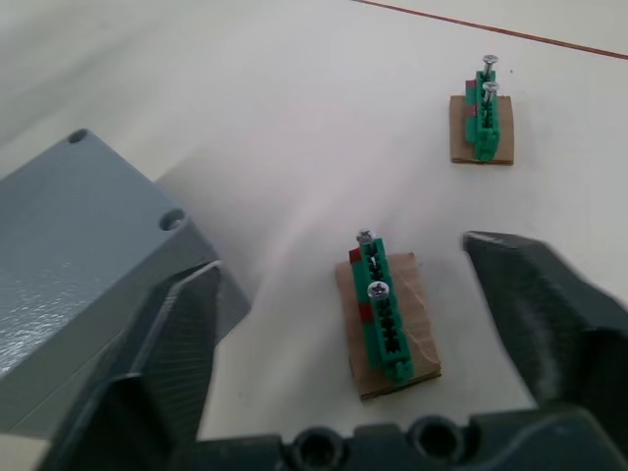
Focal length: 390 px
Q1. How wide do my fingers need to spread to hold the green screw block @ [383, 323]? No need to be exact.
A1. The width across the green screw block @ [383, 323] works out to 12 millimeters.

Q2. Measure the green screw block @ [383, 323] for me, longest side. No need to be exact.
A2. A ruler laid along the green screw block @ [383, 323] would read about 45 millimeters.

